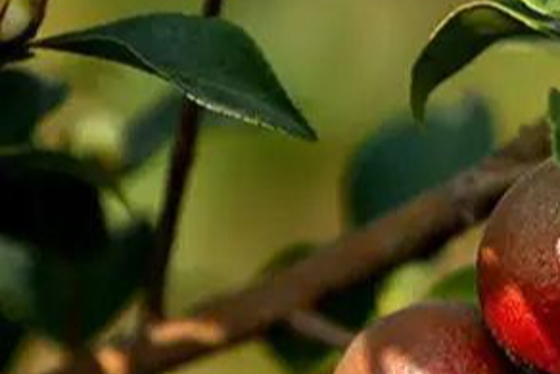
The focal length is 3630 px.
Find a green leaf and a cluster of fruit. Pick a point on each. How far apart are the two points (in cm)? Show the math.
Green leaf: pixel (196, 64), depth ≈ 57.0 cm
Cluster of fruit: pixel (488, 371), depth ≈ 55.9 cm
Difference across the image ≈ 6.7 cm
Depth difference = 57.0 - 55.9 = 1.1 cm
Distance = √(difference across the image² + depth difference²) = √(6.7² + 1.1²) = 6.8 cm
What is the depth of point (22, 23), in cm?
55.9
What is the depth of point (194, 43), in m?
0.573
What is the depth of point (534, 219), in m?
0.540
